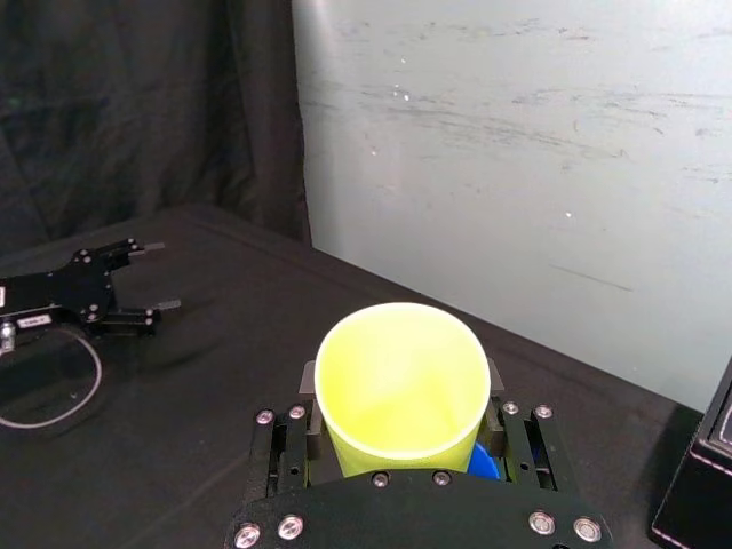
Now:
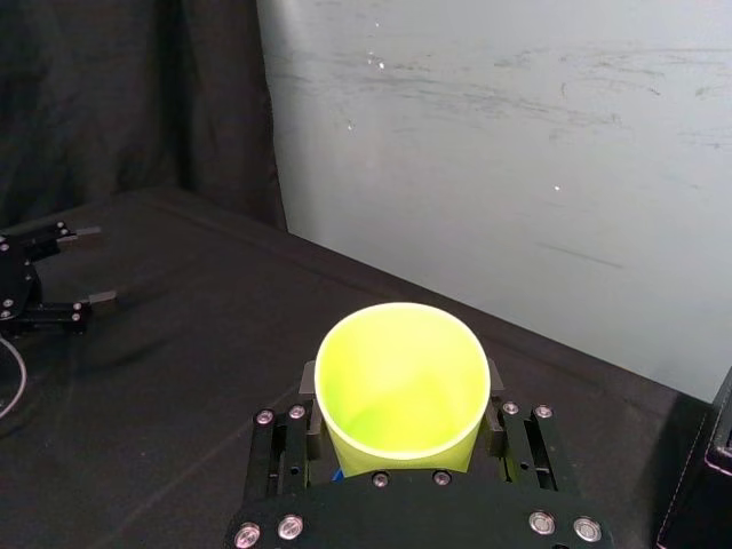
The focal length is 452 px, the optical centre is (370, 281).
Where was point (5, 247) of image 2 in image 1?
[87, 259]
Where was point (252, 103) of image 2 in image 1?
[285, 129]
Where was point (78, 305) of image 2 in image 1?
[150, 311]
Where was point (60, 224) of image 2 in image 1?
[130, 240]
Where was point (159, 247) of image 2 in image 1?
[201, 261]
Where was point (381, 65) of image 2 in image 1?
[406, 97]
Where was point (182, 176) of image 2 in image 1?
[217, 195]
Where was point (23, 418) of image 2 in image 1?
[95, 408]
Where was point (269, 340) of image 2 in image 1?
[306, 347]
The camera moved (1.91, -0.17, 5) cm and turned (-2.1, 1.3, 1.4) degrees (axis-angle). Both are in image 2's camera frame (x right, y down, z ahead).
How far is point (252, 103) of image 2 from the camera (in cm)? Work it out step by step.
In image 1: (285, 129)
Lens distortion: small
With the camera's turn undone = (285, 129) rotated by (2.1, -1.3, -1.4) degrees = (269, 112)
Shift in x = 269 - 252 = 17 px
Pixels from centre = 269 - 370 = -101 px
Depth = (focal length × move right - pixels from centre × move ahead) / shift = (452 × 1.91 - (-101) × 5) / 17 = (863.32 - (-505)) / 17 = 1368.32 / 17 = 80.5 cm
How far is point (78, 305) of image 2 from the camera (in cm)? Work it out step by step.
In image 1: (150, 311)
Lens distortion: small
With the camera's turn undone = (150, 311) rotated by (2.1, -1.3, -1.4) degrees = (138, 300)
Shift in x = 138 - 78 = 60 px
Pixels from centre = 138 - 370 = -232 px
Depth = (focal length × move right - pixels from centre × move ahead) / shift = (452 × 1.91 - (-232) × 5) / 60 = (863.32 - (-1160)) / 60 = 2023.32 / 60 = 33.7 cm
